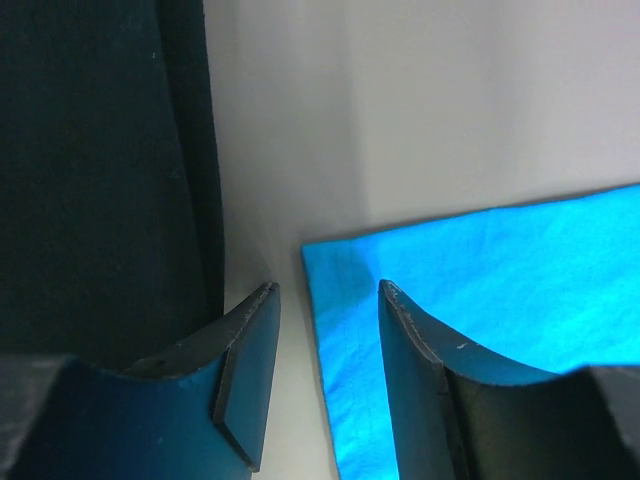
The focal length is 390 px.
Relative to the gripper, how far over to the left or right is the blue cloth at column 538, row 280?
98 mm to the right.
What is the projected distance from the fingertips to the blue cloth along the approach direction?
21 mm.
